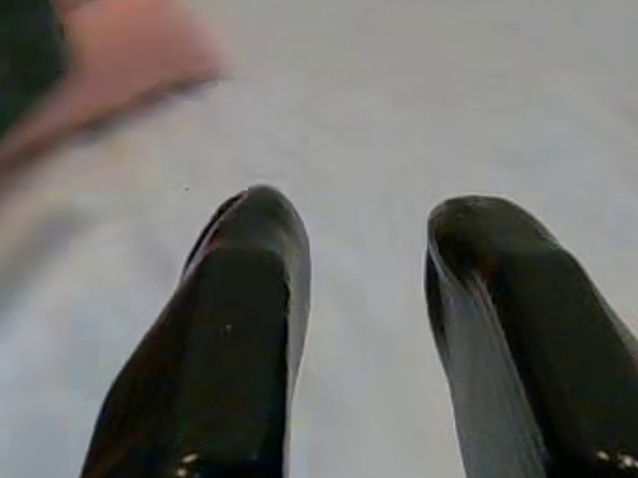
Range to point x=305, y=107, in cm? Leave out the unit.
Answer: 54.3
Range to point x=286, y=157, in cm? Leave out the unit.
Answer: 48.5
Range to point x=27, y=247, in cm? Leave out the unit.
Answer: 39.6
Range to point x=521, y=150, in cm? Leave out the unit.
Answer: 50.5
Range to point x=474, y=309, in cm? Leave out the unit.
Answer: 7.9
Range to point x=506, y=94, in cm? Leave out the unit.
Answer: 57.1
